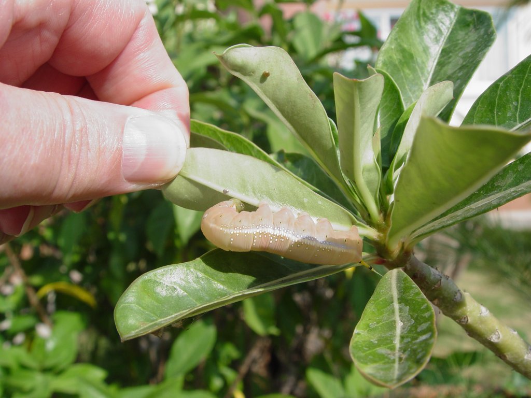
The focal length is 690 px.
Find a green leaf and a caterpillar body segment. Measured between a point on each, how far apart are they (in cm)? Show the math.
Green leaf: pixel (205, 287), depth ≈ 15.6 cm
Caterpillar body segment: pixel (280, 234), depth ≈ 16.8 cm
Offset across the image ≈ 2.1 cm
Depth offset = 16.8 - 15.6 = 1.2 cm
Total distance = √(offset across the image² + depth offset²) = √(2.1² + 1.2²) = 2.4 cm
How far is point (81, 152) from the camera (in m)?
0.171
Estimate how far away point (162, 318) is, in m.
0.148
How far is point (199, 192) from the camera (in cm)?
16.5
